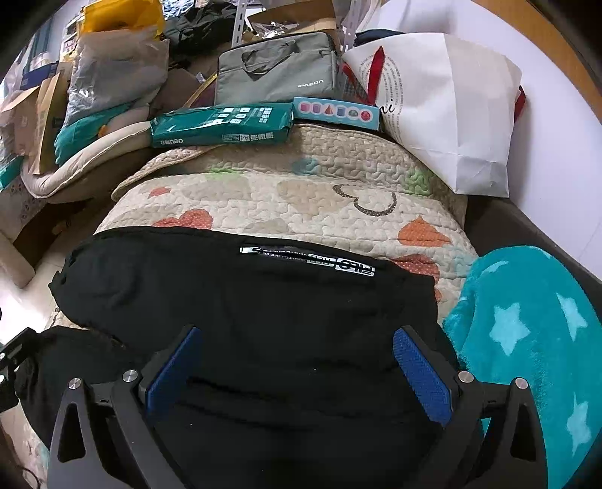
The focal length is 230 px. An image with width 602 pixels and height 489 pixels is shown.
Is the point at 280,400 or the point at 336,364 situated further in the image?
the point at 336,364

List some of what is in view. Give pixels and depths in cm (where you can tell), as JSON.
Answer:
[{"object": "grey laptop bag", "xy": [278, 68], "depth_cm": 50.4}, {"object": "white label", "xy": [309, 260], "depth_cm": 25.7}, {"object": "pants", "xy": [263, 301], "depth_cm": 22.9}, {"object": "teal star blanket", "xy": [527, 339]}, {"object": "white paper bag", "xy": [452, 113], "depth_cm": 28.6}, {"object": "green paper pack", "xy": [222, 126], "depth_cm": 39.5}]

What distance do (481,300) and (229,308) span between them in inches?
10.71

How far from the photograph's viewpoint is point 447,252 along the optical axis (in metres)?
0.290

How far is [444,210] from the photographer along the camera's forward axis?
41.0cm

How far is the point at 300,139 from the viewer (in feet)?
1.472

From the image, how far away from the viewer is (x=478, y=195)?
1.192ft

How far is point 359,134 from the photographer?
18.36 inches

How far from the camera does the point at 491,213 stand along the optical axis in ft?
1.097

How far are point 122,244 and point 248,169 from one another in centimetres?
29.4

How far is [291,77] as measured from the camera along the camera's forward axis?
0.497 m

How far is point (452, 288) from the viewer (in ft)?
0.864

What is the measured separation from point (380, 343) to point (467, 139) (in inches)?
15.22

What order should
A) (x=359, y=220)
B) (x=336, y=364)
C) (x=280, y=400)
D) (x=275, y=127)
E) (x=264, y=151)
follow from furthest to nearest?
(x=264, y=151), (x=275, y=127), (x=359, y=220), (x=336, y=364), (x=280, y=400)

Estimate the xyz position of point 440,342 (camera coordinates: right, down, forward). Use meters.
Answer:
(0.145, 0.084, 0.192)

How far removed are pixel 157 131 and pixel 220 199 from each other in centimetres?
28.6

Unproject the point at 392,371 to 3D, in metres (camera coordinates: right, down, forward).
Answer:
(0.086, 0.101, 0.179)

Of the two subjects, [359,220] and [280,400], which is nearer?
[280,400]
